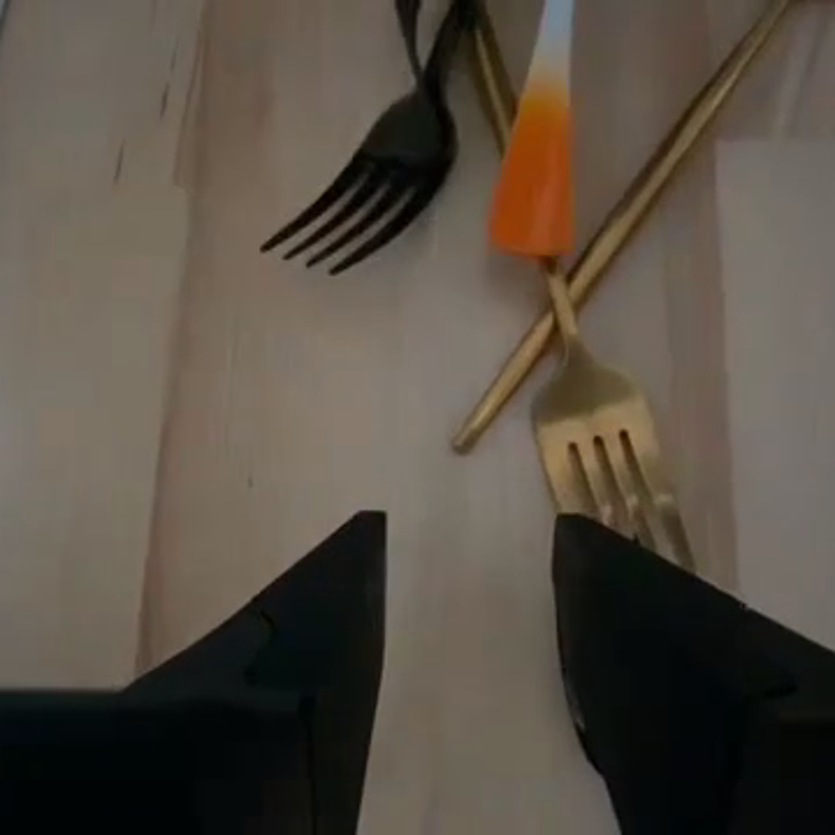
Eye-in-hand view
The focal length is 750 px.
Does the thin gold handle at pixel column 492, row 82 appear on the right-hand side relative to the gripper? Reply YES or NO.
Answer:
YES
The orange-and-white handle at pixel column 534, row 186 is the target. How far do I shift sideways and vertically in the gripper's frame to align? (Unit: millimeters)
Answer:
right 18; up 48
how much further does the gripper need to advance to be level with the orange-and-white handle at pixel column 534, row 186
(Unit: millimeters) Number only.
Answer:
88
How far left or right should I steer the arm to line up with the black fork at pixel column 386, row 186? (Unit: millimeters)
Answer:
left 18
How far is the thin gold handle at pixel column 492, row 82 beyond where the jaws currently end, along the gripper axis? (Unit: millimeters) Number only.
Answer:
123
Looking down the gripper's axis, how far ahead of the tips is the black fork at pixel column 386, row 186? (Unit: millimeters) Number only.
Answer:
109
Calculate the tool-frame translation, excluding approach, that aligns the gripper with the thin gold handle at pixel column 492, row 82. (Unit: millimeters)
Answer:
right 11; up 73
